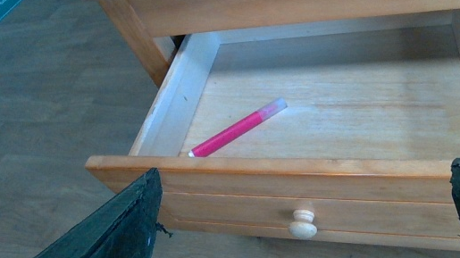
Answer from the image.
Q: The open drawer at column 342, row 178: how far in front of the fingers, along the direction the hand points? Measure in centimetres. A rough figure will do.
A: 11 cm
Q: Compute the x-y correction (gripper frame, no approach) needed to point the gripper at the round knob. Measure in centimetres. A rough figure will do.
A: right by 2 cm, down by 16 cm
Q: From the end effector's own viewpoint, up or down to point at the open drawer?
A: down
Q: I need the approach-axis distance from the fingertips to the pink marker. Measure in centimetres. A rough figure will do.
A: 27 cm
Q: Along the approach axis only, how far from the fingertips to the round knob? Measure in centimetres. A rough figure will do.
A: 12 cm
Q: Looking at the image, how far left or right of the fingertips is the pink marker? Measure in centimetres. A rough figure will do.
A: left by 5 cm
